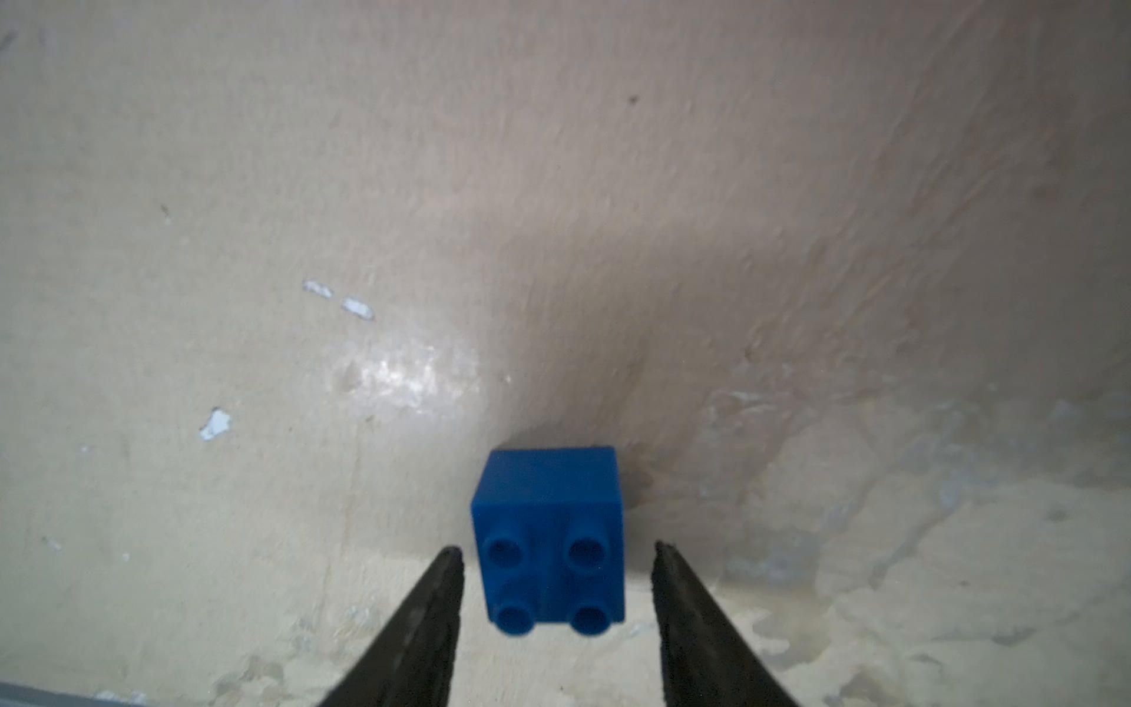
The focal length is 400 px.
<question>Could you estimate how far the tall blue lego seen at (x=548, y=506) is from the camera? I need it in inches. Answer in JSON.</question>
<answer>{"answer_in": 3.2}</answer>
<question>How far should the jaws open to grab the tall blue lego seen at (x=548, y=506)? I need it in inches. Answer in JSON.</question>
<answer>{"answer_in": 1.2}</answer>
